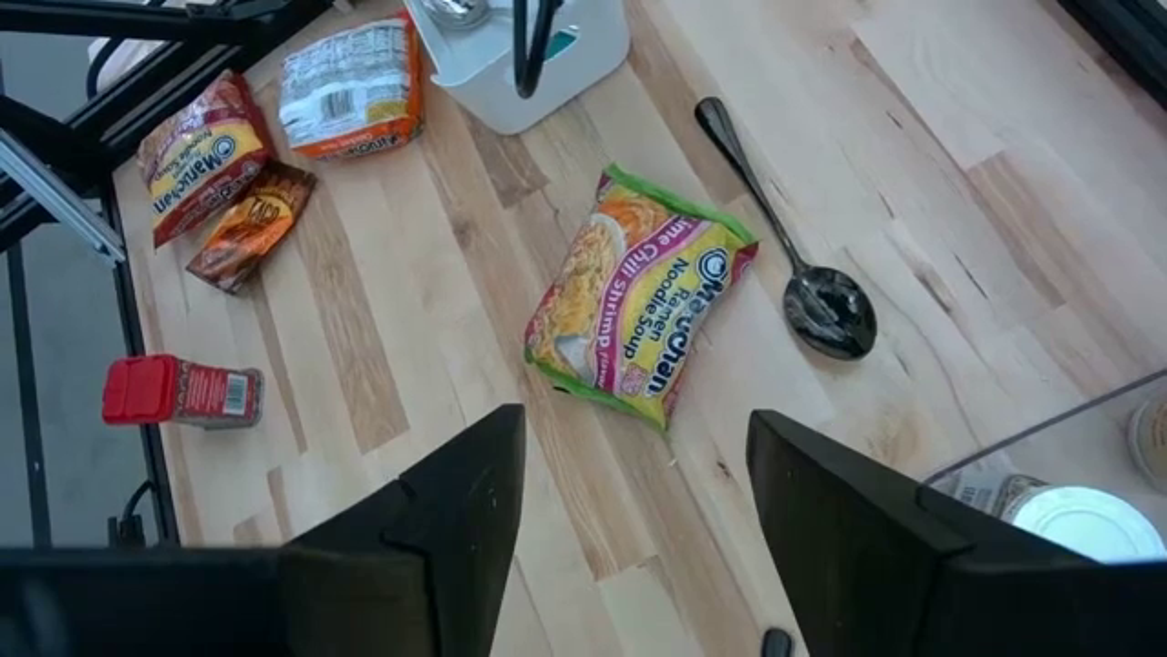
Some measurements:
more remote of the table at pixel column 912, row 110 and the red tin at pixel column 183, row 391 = red tin
